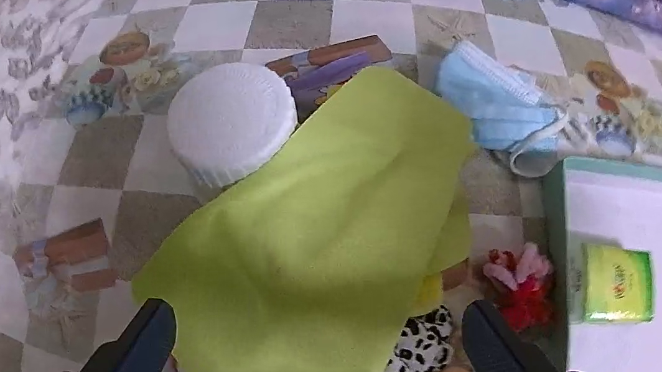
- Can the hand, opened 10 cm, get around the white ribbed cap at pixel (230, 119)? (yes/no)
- Yes.
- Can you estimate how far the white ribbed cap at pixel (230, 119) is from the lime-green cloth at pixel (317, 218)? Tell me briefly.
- ~4.8 cm
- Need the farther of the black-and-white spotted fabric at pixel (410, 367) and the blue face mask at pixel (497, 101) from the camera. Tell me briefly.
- It's the blue face mask.
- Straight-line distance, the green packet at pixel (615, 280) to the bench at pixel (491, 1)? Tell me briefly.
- My estimate is 25.6 cm.
